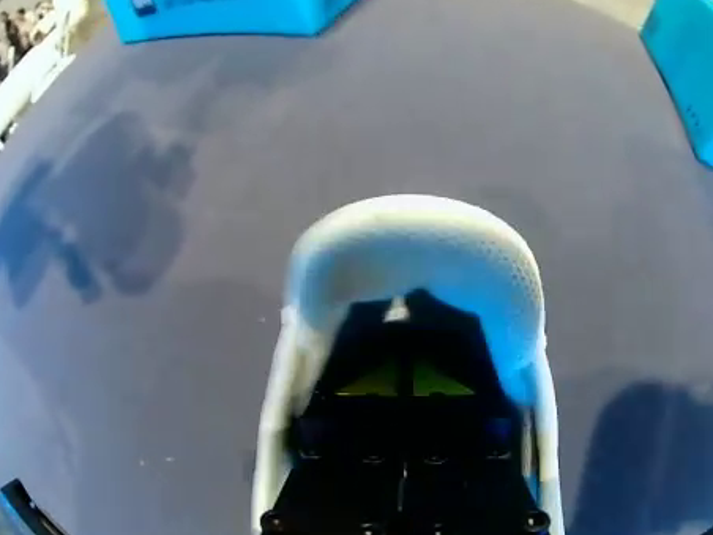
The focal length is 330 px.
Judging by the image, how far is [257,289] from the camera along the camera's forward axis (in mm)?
173

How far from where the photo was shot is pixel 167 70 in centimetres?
27.0

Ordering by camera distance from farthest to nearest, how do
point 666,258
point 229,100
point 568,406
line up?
point 229,100 > point 666,258 > point 568,406

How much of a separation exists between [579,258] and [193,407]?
0.766ft

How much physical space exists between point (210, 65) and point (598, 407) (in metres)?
0.41

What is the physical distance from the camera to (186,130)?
8.92 inches

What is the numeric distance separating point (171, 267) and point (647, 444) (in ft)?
1.00

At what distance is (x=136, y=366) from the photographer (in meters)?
0.16

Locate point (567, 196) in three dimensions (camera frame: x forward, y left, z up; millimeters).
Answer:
(180, -135, 44)

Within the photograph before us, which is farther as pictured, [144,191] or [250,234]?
[144,191]

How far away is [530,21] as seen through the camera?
0.27 meters

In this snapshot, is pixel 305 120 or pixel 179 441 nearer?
pixel 179 441

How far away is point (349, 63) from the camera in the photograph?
240 mm

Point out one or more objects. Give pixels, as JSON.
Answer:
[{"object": "shoe", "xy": [410, 237]}]

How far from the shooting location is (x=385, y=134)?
0.21 metres

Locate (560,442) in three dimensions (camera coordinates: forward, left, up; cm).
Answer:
(12.9, -9.9, -9.3)

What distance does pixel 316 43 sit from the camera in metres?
0.26

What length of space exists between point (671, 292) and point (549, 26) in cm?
33.6
